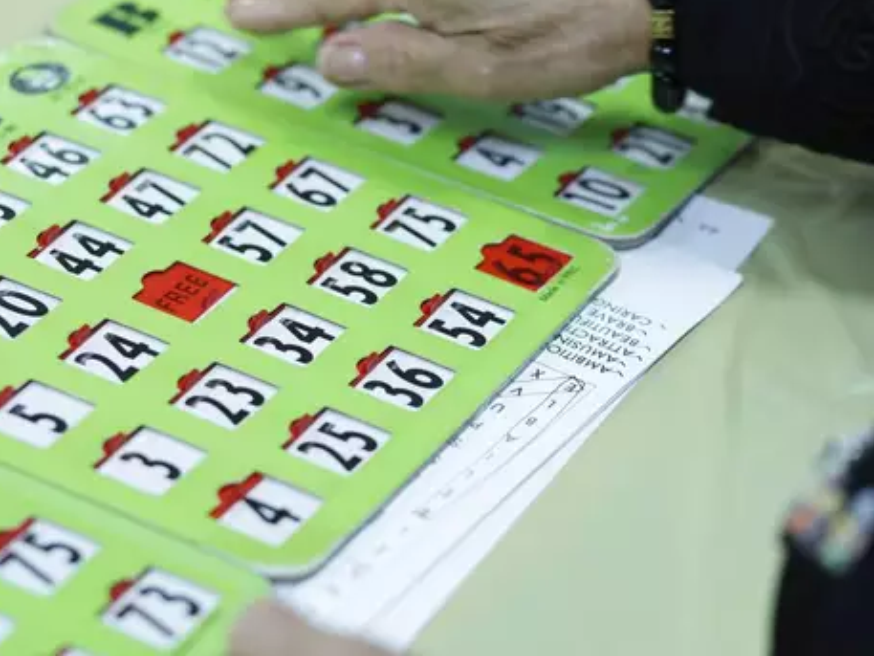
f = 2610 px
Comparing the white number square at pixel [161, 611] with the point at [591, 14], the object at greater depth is the point at [591, 14].
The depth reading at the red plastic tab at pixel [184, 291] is 557 millimetres.
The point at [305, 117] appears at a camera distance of 610 millimetres.
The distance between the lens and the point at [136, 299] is 554 millimetres.
